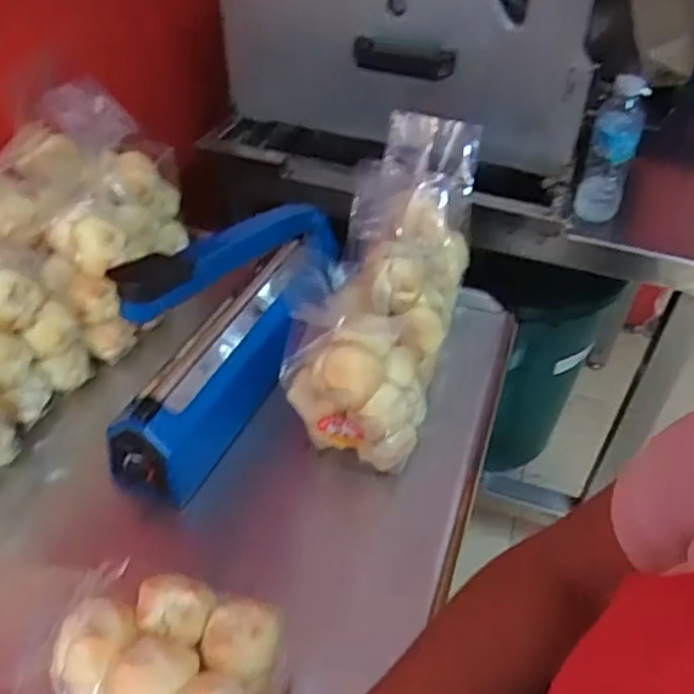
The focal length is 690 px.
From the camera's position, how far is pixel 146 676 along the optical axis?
412 millimetres

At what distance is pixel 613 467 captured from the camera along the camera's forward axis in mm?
1101

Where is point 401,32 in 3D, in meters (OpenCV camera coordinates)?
(0.074, -0.420, 0.939)

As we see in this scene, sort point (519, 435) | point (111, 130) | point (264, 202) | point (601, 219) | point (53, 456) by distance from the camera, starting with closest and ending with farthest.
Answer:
1. point (53, 456)
2. point (111, 130)
3. point (601, 219)
4. point (264, 202)
5. point (519, 435)

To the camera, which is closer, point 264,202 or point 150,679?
point 150,679

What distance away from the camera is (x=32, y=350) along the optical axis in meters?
0.637

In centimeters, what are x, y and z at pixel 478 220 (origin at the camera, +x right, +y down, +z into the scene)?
(17.3, -16.6, 90.5)

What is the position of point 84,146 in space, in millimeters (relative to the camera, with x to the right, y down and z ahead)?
(-271, -208, 735)

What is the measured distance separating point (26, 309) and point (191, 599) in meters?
0.323

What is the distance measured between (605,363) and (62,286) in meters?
1.445

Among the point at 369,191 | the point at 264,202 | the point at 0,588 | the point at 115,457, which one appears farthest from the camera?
the point at 264,202

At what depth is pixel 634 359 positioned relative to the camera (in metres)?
1.797

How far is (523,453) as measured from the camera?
1467 mm

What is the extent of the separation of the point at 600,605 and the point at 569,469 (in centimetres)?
154.1

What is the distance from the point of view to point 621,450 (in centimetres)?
109.5

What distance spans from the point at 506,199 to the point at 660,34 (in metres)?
0.291

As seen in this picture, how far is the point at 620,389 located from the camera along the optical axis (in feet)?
5.767

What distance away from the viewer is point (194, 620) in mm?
449

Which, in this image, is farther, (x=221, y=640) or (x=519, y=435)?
(x=519, y=435)

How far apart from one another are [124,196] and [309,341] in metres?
0.314

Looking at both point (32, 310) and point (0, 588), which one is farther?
point (32, 310)

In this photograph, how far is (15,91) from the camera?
106.6 centimetres

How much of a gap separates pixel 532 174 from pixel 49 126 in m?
0.589
